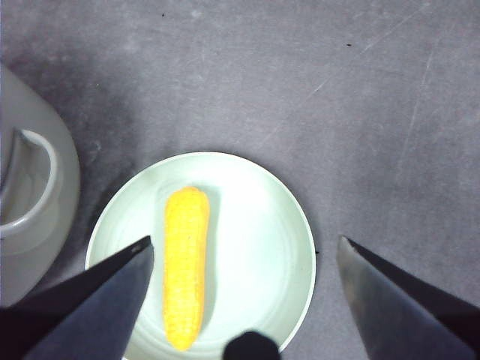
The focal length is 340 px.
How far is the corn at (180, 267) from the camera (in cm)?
29.0
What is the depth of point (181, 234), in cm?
28.9
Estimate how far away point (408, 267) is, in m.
0.320
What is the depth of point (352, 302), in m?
0.117
